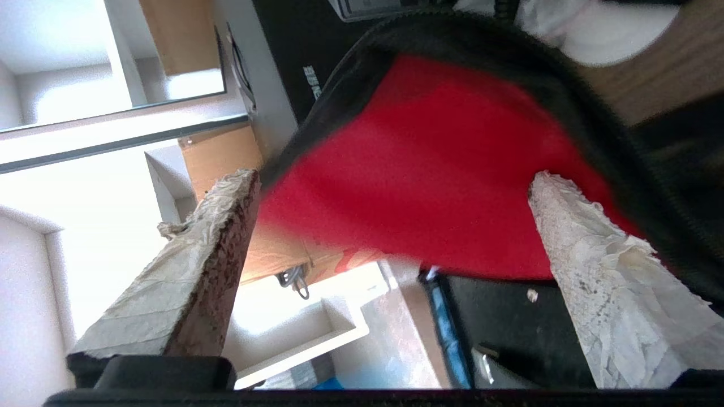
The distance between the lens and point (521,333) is 0.286 meters.
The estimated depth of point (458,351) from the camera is 0.378 meters.
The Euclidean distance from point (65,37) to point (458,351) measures 1.474 meters.
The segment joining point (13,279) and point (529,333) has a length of 1.095 meters.
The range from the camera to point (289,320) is 1.033 meters.
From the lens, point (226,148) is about 0.565 meters away.
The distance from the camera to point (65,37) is 1.146 meters.
